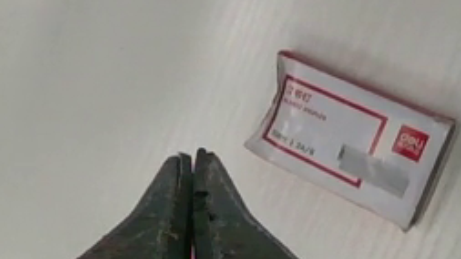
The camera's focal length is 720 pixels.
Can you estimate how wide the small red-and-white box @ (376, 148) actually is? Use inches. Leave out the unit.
1.5
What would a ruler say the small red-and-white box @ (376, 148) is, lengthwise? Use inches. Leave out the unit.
2.5
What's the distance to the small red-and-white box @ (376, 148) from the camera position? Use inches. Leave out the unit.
9.7
